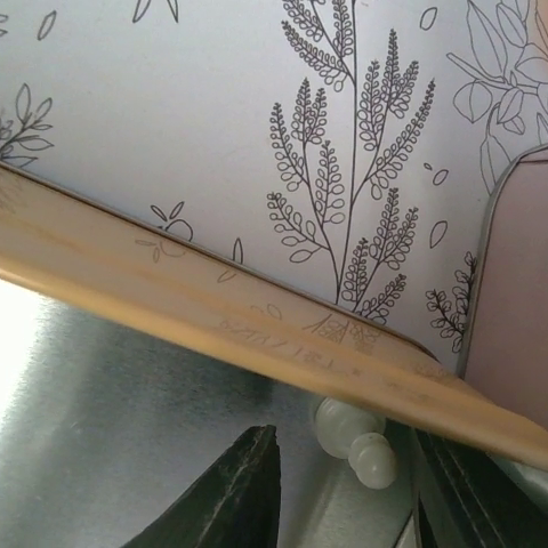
how far do the fingers have to go forward to get to the white pawn at (348, 428)
Tell me briefly.
Something like 0.006 metres.
